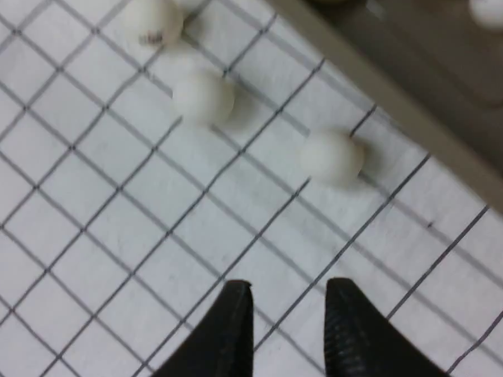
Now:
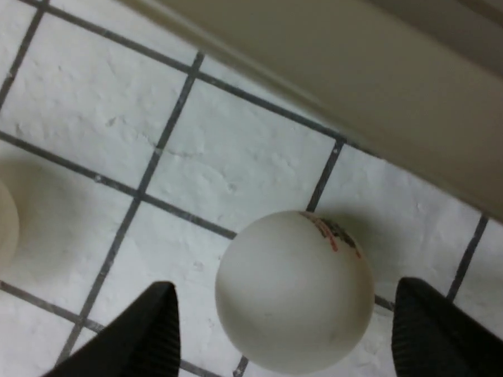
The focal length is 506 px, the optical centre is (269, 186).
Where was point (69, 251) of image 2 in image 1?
[245, 126]
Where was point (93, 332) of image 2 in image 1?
[245, 161]
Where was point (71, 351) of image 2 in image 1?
[234, 166]
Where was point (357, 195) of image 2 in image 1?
[370, 136]
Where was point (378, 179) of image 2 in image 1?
[381, 132]
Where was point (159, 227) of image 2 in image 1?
[283, 127]
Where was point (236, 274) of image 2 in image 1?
[310, 141]
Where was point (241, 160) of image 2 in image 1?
[325, 108]
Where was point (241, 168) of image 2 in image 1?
[324, 112]
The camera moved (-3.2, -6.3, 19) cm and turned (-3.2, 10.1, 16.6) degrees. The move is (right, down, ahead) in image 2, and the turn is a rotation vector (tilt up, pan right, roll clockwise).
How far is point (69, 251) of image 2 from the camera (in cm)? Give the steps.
In image 1: (245, 126)
Lens distortion: small
Without the rotation = (245, 126) rotated by (3.2, -10.1, -16.6) degrees = (133, 118)
Parallax in y = 118 - 251 = -133 px
Pixels from centre = 118 - 186 = -68 px
Depth = (focal length * move down - pixels from centre * move ahead) / parallax = (506 * (-6.3) - (-68) * 19) / (-133) = (-3187.8 - (-1292)) / (-133) = -1895.8 / (-133) = 14.3 cm
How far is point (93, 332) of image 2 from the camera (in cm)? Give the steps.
In image 1: (245, 161)
Lens distortion: small
Without the rotation = (245, 161) rotated by (3.2, -10.1, -16.6) degrees = (144, 153)
Parallax in y = 153 - 332 = -179 px
Pixels from centre = 153 - 186 = -33 px
Depth = (focal length * move down - pixels from centre * move ahead) / parallax = (506 * (-6.3) - (-33) * 19) / (-179) = (-3187.8 - (-627)) / (-179) = -2560.8 / (-179) = 14.3 cm
